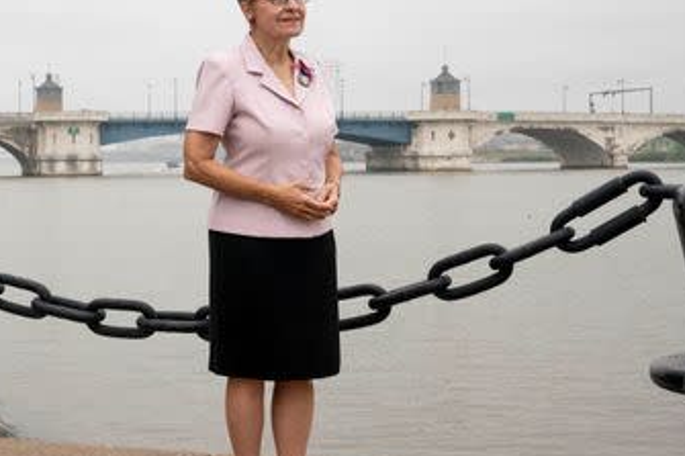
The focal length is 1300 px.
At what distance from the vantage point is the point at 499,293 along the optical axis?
21.8 metres

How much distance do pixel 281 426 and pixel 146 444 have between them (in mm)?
7719

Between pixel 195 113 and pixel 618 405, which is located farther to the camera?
pixel 618 405

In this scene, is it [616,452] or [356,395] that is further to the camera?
[356,395]

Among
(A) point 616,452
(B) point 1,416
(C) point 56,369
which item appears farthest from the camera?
(C) point 56,369

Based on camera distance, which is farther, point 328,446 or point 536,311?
point 536,311

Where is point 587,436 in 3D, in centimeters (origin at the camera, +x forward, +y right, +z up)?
(1077, 199, -169)

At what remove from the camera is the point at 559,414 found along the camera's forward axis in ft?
38.4

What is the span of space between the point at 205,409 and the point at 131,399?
0.98 metres

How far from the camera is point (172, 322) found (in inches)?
151

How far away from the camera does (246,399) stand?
3183 millimetres

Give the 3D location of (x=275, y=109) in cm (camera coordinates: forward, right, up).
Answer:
(312, -16, 29)

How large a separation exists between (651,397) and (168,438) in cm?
467

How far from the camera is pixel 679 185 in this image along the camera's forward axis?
3.10 m

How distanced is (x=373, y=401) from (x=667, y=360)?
9397mm

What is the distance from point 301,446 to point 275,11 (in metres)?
1.08

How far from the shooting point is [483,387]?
13202 mm

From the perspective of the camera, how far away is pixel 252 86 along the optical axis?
311cm

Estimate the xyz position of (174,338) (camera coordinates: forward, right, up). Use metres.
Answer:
(16.57, -2.15, -1.41)

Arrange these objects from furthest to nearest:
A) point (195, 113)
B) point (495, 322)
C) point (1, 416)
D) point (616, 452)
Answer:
point (495, 322) > point (1, 416) > point (616, 452) > point (195, 113)

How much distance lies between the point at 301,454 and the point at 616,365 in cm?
1184

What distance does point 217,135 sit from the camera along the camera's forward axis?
123 inches

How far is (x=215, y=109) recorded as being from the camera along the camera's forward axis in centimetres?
310
